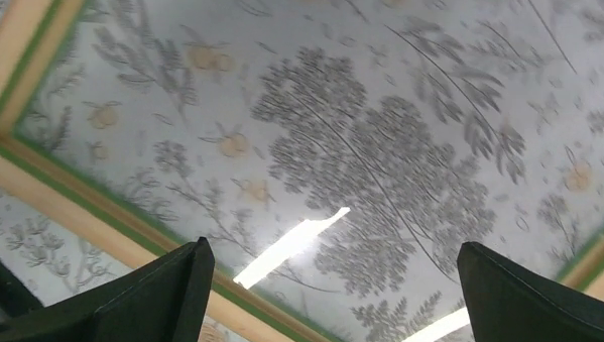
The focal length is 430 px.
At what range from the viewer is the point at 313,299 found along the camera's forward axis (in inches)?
10.05

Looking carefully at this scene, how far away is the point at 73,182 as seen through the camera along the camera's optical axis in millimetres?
244

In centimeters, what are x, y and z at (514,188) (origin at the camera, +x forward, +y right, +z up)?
(23.4, 12.0, -1.0)

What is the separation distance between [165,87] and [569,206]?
232 mm

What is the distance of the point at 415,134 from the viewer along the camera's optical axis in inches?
9.12

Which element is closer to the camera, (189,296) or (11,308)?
(189,296)

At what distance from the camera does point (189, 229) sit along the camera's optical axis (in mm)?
251

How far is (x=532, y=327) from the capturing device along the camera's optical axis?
8.7cm

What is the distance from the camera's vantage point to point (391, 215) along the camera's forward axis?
24.2cm

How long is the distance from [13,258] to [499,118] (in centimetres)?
28.6

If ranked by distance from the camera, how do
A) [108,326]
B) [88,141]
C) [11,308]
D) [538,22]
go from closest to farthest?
1. [108,326]
2. [538,22]
3. [88,141]
4. [11,308]

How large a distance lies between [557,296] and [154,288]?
9.1cm

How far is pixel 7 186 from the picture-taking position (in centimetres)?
23.1

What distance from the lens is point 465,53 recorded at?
0.222m

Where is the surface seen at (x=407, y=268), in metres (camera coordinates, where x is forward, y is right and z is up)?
(0.248, 0.062, -0.057)

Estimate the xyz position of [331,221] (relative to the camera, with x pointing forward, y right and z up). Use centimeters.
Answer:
(24.5, 1.7, -2.9)

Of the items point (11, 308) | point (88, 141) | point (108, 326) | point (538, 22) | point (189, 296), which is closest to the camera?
point (108, 326)

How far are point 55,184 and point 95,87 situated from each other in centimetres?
5.5

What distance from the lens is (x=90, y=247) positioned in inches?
10.10

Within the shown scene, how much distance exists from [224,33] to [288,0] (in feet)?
0.120

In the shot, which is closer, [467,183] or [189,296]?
[189,296]

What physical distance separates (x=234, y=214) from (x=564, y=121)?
18.9cm
